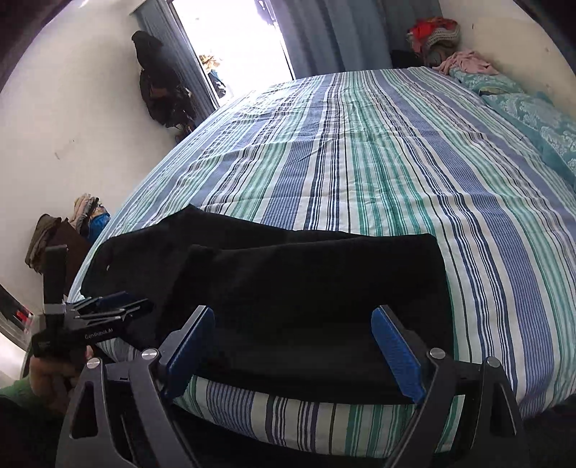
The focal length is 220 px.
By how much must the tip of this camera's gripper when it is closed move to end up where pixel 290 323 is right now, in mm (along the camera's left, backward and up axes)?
(2, -69, -35)

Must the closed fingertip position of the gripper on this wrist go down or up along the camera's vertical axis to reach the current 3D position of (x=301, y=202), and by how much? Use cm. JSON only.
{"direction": "up", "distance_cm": 10.5}

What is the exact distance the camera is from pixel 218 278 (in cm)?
25.4

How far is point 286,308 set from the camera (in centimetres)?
20.9

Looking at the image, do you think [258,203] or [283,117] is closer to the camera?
[258,203]

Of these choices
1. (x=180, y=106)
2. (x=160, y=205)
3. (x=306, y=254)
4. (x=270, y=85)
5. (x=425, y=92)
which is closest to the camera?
(x=306, y=254)

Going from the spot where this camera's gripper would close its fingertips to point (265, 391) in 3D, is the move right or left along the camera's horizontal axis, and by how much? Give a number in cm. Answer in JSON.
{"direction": "left", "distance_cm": 2.4}

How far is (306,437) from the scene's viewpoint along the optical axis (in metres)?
0.14

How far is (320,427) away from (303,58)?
2.49 meters

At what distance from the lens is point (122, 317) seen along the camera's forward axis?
17.4 centimetres

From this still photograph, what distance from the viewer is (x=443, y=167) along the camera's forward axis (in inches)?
12.36

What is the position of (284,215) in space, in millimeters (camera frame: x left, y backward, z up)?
(10, -320, 47)

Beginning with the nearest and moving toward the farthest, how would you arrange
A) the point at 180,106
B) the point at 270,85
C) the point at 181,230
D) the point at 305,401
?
the point at 305,401
the point at 181,230
the point at 270,85
the point at 180,106

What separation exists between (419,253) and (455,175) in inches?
8.86

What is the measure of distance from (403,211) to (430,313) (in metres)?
0.15

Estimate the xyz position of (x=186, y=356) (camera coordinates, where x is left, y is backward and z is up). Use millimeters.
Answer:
(44, -77, -46)

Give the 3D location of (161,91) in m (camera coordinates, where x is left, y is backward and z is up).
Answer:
(1.338, -1.562, 1.599)

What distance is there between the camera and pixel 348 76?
1.01m

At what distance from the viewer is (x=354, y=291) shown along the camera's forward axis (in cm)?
19.7

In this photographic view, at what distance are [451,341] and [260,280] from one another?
200 mm

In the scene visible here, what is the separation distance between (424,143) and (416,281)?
1.186 feet

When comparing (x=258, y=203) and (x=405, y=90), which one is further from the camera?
(x=405, y=90)

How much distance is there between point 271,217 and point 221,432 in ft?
0.97

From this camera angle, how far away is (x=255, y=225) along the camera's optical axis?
0.29m

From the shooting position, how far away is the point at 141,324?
236mm

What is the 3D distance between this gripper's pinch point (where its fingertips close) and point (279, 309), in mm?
85

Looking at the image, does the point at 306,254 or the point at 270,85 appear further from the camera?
the point at 270,85
